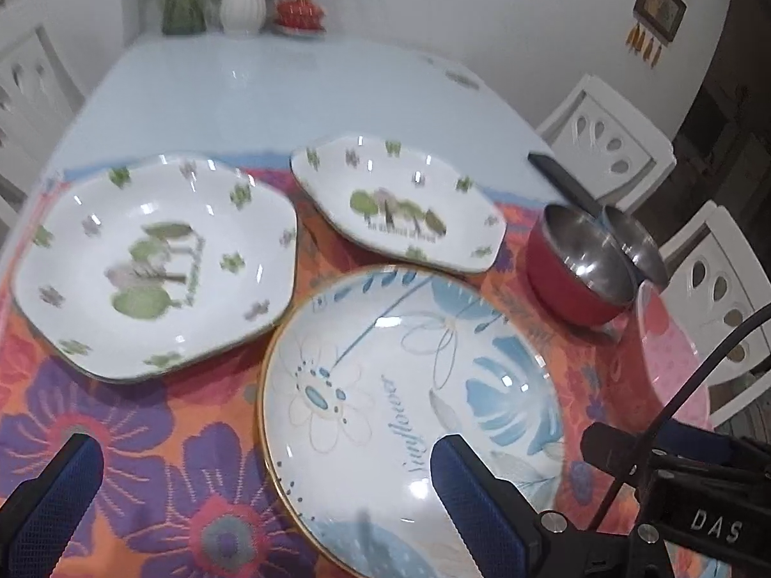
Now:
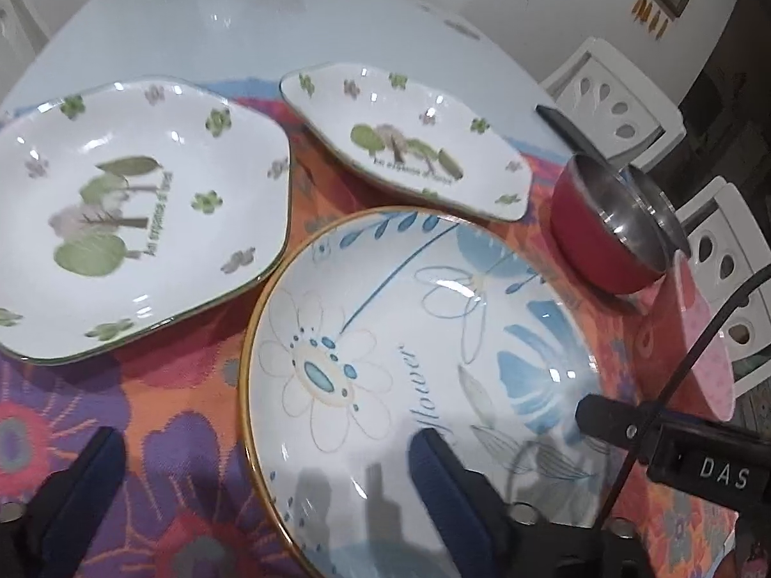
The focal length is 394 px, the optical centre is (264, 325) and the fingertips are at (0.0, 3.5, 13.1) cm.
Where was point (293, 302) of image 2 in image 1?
[298, 341]
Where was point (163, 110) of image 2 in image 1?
[196, 184]
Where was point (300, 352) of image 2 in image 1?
[303, 379]
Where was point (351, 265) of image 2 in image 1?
[344, 313]
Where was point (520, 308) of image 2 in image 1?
[487, 344]
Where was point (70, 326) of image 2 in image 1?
[129, 356]
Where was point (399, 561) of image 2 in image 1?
[377, 538]
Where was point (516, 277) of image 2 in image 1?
[483, 319]
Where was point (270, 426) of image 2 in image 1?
[279, 432]
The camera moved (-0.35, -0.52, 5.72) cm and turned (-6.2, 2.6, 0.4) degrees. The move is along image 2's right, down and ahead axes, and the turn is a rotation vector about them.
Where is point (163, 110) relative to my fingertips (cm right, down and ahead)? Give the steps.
Same point in image 1: (196, 184)
Lens distortion: too large to triangulate
Depth: about 21.6 cm
Right of the camera: about -6.3 cm
Down from the camera: about -13.5 cm
From the fingertips = (right, down, depth) - fingertips = (-6.3, -13.5, 21.6) - (0.0, 3.5, 13.1) = (-6.3, -17.0, 8.5) cm
Between the fingers? no
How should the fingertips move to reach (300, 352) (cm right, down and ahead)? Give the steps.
Same point in image 1: (303, 379)
Lens distortion: small
Corrected for the turn = (303, 379) rotated by (6.2, -2.6, -0.4) degrees = (285, 336)
Shift in y = 336 - 352 = -16 px
Pixels from centre = 336 - 325 = 11 px
Depth = (focal length * move down - pixels from centre * move ahead) / shift = (394 * (-0.52) - 11 * 5.72) / (-16) = (-204.88 - 62.92) / (-16) = -267.8 / (-16) = 16.7 cm
Right of the camera = (x - centre x) * depth / focal length = (300 - 264) * 16.7 / 394 = 1.5 cm
Down from the camera = (y - centre y) * depth / focal length = (352 - 325) * 16.7 / 394 = 1.1 cm
From the fingertips = (right, down, depth) - fingertips = (1.5, 1.1, 16.7) - (0.0, 3.5, 13.1) = (1.5, -2.4, 3.6) cm
Between the fingers? no
